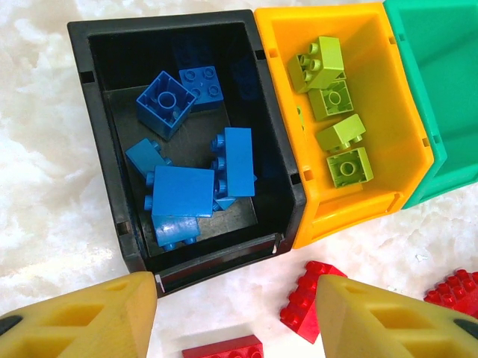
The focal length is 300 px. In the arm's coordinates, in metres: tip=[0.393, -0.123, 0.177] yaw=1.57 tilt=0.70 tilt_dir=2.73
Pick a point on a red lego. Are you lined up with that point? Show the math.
Red lego: pixel (297, 316)
Spot straight below the gripper: (182, 258)
Gap right in the picture ~ 0.101 m
Gap up in the picture ~ -0.051 m
Picture right, in the arm's axes = (cos(yaw), sin(yaw)) = (cos(1.57), sin(1.57)) = (0.001, 1.000)
Picture up, in the arm's axes = (-sin(yaw), cos(yaw)) = (-1.000, 0.001)
Move = gap right * picture right + gap up * picture up = 0.101 * (0.001, 1.000) + (-0.051) * (-1.000, 0.001) = (0.051, 0.101) m
New position = tip + move = (0.393, -0.123) + (0.051, 0.101) = (0.444, -0.022) m
Length of the move = sqrt(0.051**2 + 0.101**2) = 0.113 m
Lined up (within 0.02 m)? 0.113 >= 0.02, so no
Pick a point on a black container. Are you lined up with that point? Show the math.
Black container: pixel (120, 54)
Spot straight below the gripper: (182, 258)
Gap right in the picture ~ -0.049 m
Gap up in the picture ~ 0.136 m
Picture right, in the arm's axes = (cos(yaw), sin(yaw)) = (cos(1.57), sin(1.57)) = (0.001, 1.000)
Picture up, in the arm's axes = (-sin(yaw), cos(yaw)) = (-1.000, 0.001)
Move = gap right * picture right + gap up * picture up = -0.049 * (0.001, 1.000) + 0.136 * (-1.000, 0.001) = (-0.136, -0.049) m
New position = tip + move = (0.393, -0.123) + (-0.136, -0.049) = (0.257, -0.172) m
Length of the move = sqrt((-0.136)**2 + (-0.049)**2) = 0.145 m
Lined up (within 0.02 m)? 0.145 >= 0.02, so no
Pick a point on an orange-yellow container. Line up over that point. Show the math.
Orange-yellow container: pixel (396, 142)
Spot straight below the gripper: (182, 258)
Gap right in the picture ~ 0.178 m
Gap up in the picture ~ 0.096 m
Picture right, in the arm's axes = (cos(yaw), sin(yaw)) = (cos(1.57), sin(1.57)) = (0.001, 1.000)
Picture up, in the arm's axes = (-sin(yaw), cos(yaw)) = (-1.000, 0.001)
Move = gap right * picture right + gap up * picture up = 0.178 * (0.001, 1.000) + 0.096 * (-1.000, 0.001) = (-0.096, 0.178) m
New position = tip + move = (0.393, -0.123) + (-0.096, 0.178) = (0.297, 0.055) m
Length of the move = sqrt((-0.096)**2 + 0.178**2) = 0.202 m
Lined up before moving (within 0.02 m)? 0.202 >= 0.02, so no
